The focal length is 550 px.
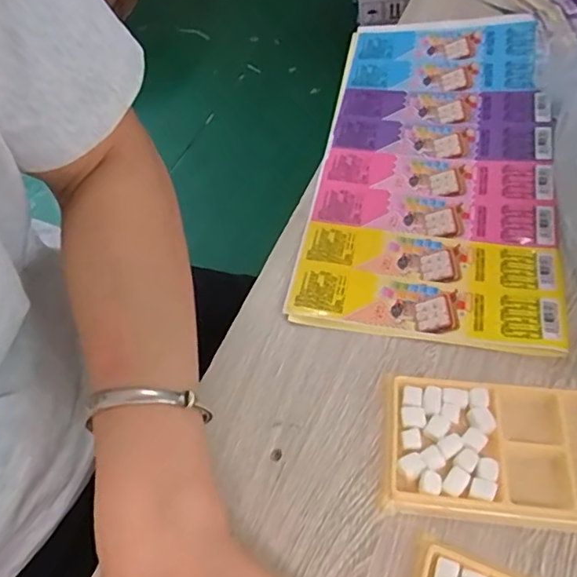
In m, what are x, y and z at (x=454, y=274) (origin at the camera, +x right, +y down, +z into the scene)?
(0.114, -0.010, 0.378)

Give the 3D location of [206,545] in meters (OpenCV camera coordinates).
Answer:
(-0.035, 0.110, 0.236)

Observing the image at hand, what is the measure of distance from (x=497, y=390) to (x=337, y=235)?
0.154 meters

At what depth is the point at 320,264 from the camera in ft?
1.260

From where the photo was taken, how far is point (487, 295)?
0.366m

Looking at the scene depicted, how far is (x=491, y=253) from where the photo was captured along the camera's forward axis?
0.389 meters

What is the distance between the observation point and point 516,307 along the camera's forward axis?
35.8 centimetres

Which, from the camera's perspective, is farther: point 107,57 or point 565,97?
point 565,97

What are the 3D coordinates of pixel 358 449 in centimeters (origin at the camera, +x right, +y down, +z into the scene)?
(3.9, 9.1, 31.1)

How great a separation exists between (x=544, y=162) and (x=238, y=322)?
273 mm

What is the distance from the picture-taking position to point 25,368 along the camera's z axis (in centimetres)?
31.5

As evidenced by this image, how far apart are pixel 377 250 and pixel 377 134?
13.5cm

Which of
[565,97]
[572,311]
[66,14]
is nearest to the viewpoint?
[66,14]

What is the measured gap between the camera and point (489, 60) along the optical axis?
50.4 centimetres

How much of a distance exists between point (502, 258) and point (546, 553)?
0.618ft

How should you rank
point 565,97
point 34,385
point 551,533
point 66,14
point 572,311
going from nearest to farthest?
1. point 66,14
2. point 551,533
3. point 34,385
4. point 572,311
5. point 565,97

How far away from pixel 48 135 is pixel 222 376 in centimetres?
16.7

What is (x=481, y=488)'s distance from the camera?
289 millimetres

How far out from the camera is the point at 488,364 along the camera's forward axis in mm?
339

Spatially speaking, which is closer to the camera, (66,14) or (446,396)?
(66,14)

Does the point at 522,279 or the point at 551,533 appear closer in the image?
the point at 551,533

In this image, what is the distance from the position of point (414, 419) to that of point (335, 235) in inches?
5.86

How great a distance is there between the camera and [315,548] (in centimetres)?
28.4
